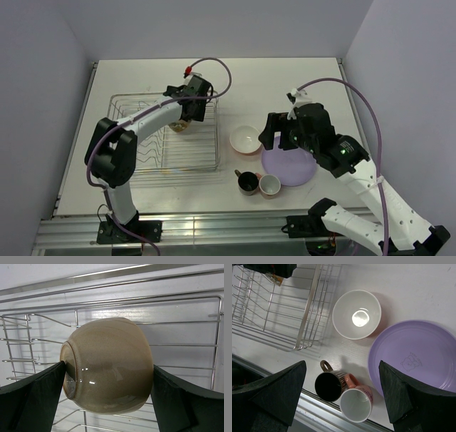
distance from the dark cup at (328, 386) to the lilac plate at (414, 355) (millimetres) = 220
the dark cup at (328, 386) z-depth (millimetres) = 342
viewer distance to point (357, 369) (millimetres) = 372
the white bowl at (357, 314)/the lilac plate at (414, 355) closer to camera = lilac plate
